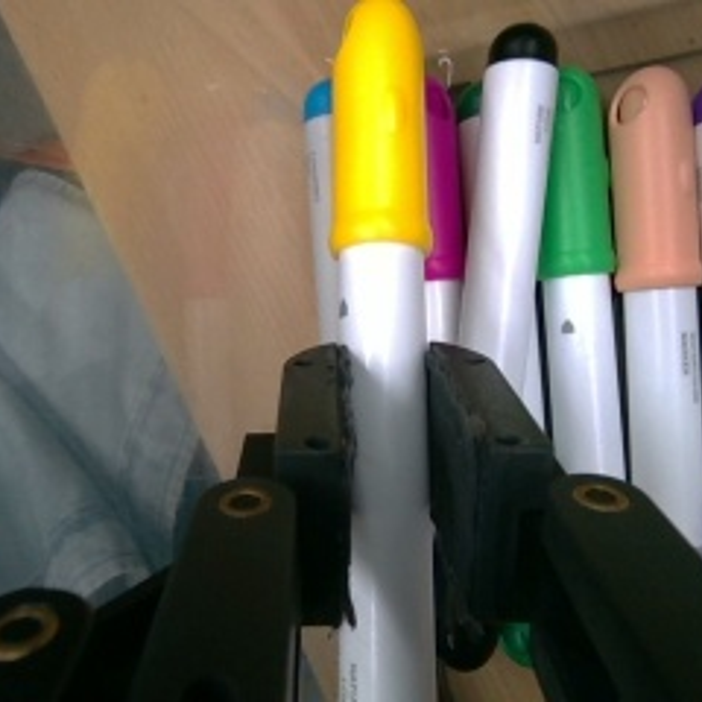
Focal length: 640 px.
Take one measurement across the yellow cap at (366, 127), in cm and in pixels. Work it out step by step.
True size ~ 1.5 cm
Edges: (334, 127), (425, 127)
Size in the image = 425 - 334 = 91 px
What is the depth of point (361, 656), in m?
0.090
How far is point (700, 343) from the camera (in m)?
0.134
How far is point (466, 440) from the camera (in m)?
0.077
